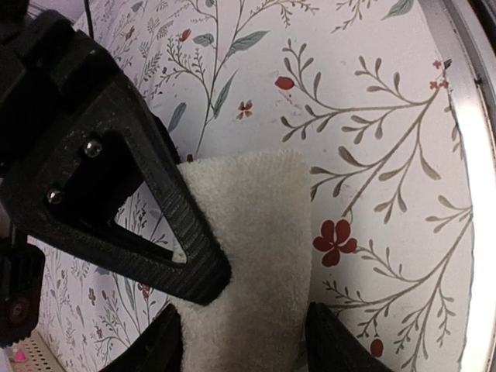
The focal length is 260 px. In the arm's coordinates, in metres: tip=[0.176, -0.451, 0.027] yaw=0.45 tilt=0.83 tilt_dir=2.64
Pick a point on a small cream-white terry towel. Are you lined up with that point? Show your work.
Small cream-white terry towel: at (252, 195)
Where the gripper would land if lowered straight down: (246, 315)
Offset right in the picture ≈ 0.014 m
Offset up in the picture ≈ 0.044 m
Picture right, in the arm's axes = (cos(yaw), sin(yaw)) = (cos(0.45), sin(0.45)) = (0.900, 0.435)
Picture up, in the arm's axes = (-sin(yaw), cos(yaw)) = (-0.435, 0.900)
Move = offset right * picture right + offset up * picture up = 0.014 * (0.900, 0.435) + 0.044 * (-0.435, 0.900) = (-0.007, 0.046) m
Goal = tip + move = (0.176, -0.451) + (-0.007, 0.046) = (0.169, -0.405) m
Length of the move = sqrt((-0.007)^2 + 0.046^2) = 0.047 m
Lined up (within 0.02 m)? 0.047 >= 0.02, so no
